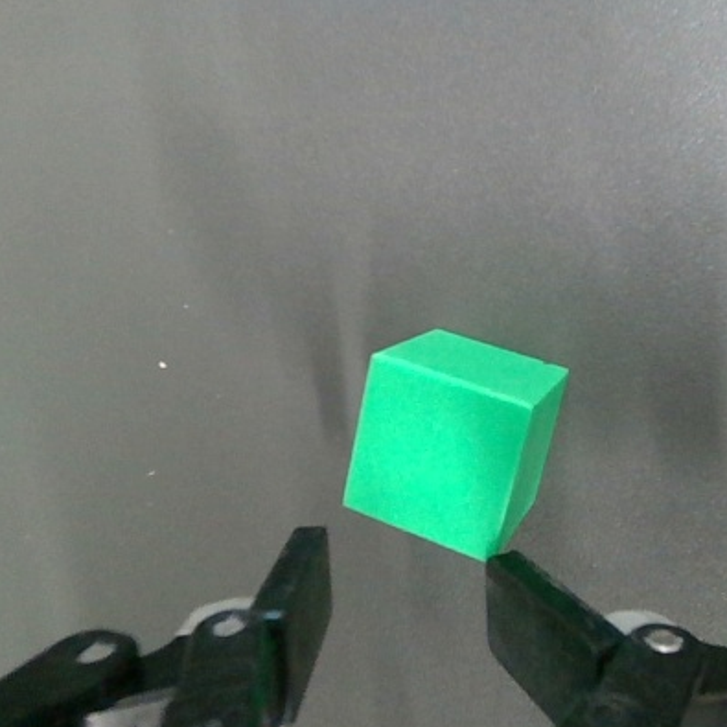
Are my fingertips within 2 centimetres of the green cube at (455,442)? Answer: no
